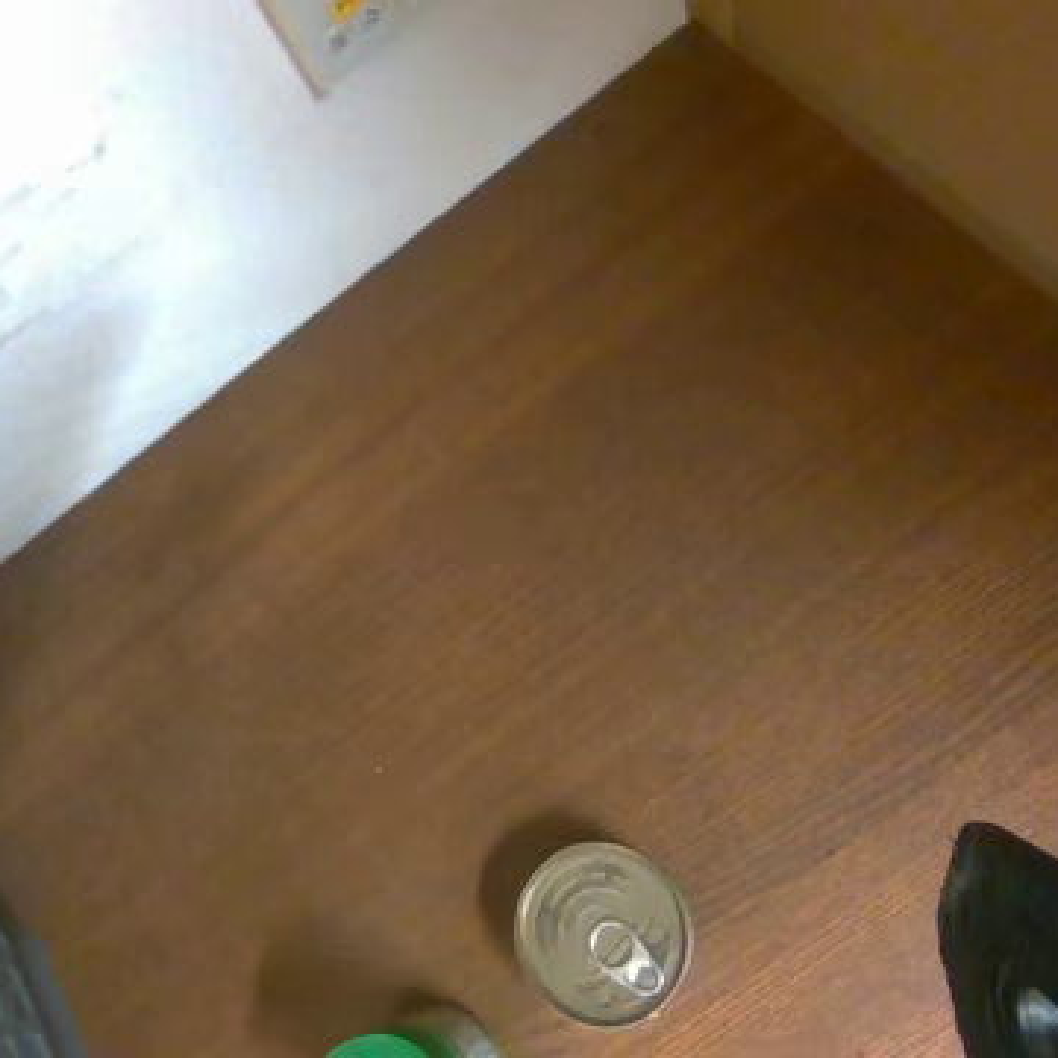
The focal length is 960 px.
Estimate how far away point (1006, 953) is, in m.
0.083
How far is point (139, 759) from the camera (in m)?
0.538
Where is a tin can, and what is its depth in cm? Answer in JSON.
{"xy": [603, 924], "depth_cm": 41.2}
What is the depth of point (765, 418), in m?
0.497
